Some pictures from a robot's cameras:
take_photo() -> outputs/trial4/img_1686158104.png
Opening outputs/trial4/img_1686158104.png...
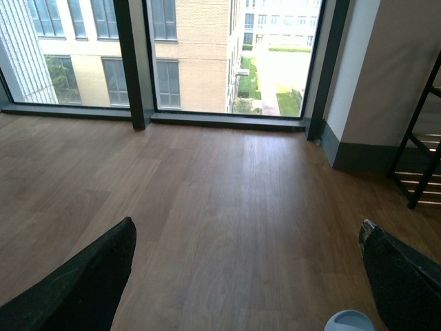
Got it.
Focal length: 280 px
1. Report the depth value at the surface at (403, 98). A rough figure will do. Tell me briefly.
Looks like 3 inches.
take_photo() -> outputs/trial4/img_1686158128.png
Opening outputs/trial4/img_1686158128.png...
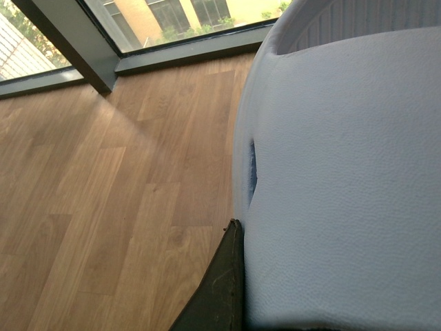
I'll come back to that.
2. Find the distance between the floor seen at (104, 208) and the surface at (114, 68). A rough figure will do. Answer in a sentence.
They're about 2 inches apart.
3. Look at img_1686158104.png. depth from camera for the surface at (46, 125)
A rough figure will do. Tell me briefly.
Roughly 4 inches.
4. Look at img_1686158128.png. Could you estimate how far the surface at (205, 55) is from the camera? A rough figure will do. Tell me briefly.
3 inches or so.
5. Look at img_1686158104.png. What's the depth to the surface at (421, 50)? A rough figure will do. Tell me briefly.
3 inches from the camera.
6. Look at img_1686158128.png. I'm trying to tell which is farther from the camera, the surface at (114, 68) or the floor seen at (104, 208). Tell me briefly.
Farther: the surface at (114, 68)
